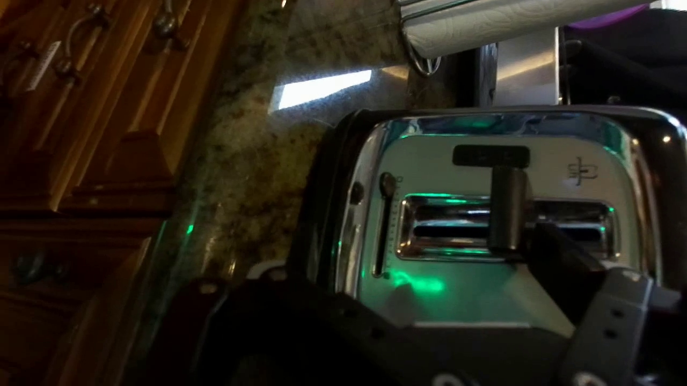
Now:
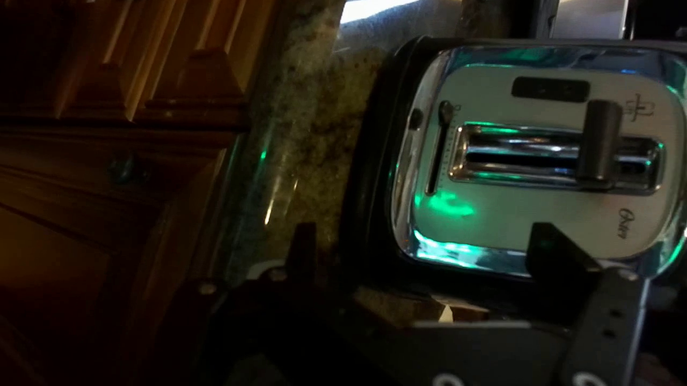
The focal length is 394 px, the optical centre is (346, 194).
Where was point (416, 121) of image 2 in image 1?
[357, 195]
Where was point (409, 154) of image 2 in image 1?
[352, 230]
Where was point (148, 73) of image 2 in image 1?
[78, 158]
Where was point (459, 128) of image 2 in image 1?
[403, 201]
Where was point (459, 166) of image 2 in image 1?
[407, 242]
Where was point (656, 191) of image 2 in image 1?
[616, 259]
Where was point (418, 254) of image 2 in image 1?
hidden
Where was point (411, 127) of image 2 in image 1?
[352, 202]
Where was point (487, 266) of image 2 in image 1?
hidden
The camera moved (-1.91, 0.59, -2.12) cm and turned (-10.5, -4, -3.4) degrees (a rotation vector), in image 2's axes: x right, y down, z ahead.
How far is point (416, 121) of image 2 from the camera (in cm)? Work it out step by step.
Same point in image 1: (357, 195)
Lens distortion: small
With the camera's turn undone = (357, 195) rotated by (10.5, 4, 3.4) degrees = (387, 123)
Shift in x = 387 - 416 = -29 px
Pixels from centre = 387 - 346 = 41 px
Depth = (focal length * move right - pixels from centre * move ahead) / shift = (394 * (-1.91) - 41 * (-2.12)) / (-29) = (-752.54 - (-86.92)) / (-29) = -665.62 / (-29) = 23.0 cm
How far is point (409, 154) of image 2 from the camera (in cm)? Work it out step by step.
Same point in image 1: (352, 230)
Lens distortion: small
With the camera's turn undone = (352, 230) rotated by (10.5, 4, 3.4) degrees = (380, 159)
Shift in x = 380 - 409 = -29 px
Pixels from centre = 380 - 346 = 34 px
Depth = (focal length * move right - pixels from centre * move ahead) / shift = (394 * (-1.91) - 34 * (-2.12)) / (-29) = (-752.54 - (-72.08)) / (-29) = -680.46 / (-29) = 23.5 cm
